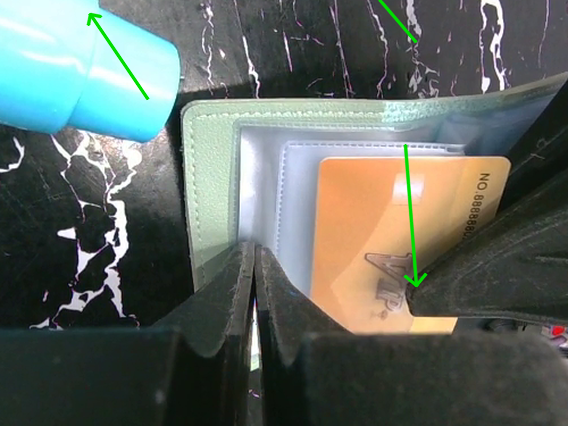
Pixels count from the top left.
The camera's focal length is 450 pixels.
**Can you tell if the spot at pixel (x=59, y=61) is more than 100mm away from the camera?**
No

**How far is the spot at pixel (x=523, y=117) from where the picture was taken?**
142mm

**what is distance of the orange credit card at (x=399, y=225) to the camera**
133mm

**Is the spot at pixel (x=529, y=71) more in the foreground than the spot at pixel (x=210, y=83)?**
No

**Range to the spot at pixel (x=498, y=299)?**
136mm

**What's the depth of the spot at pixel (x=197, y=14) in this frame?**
120mm

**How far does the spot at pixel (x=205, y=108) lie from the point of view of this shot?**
123mm

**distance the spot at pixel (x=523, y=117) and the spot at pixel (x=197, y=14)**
104mm

